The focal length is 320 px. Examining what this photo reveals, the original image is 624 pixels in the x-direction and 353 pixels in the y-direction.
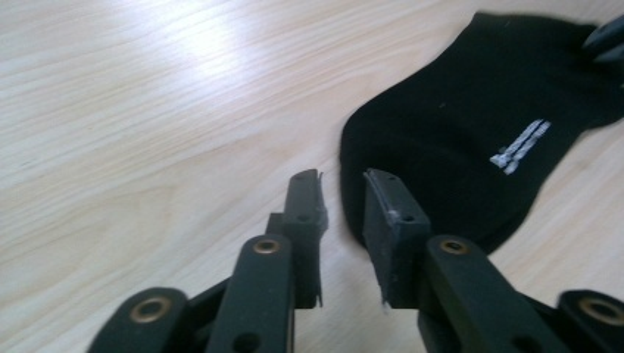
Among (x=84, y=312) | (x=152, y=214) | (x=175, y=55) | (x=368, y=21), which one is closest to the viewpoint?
(x=84, y=312)

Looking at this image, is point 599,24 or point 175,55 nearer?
point 175,55

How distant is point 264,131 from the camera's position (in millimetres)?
159

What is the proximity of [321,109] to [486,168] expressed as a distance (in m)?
0.084

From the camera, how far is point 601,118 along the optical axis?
0.573 feet

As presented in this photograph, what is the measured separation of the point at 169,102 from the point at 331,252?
4.46 inches

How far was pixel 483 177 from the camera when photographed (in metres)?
0.138

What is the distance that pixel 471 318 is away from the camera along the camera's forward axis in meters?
0.051

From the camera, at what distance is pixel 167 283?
119mm

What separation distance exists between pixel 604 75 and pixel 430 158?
0.450 feet

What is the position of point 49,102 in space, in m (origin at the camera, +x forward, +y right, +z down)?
(0.161, -0.134, -0.038)

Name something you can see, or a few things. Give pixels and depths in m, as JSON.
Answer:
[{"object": "black sock", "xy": [471, 133], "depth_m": 0.159}]

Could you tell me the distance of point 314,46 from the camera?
196 millimetres

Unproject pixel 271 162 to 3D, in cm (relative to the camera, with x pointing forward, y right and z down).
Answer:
(15.0, -1.9, -0.7)

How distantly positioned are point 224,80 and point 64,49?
0.096 metres

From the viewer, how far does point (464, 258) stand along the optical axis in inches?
2.59

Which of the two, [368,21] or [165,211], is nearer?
[165,211]

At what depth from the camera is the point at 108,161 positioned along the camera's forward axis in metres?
0.146
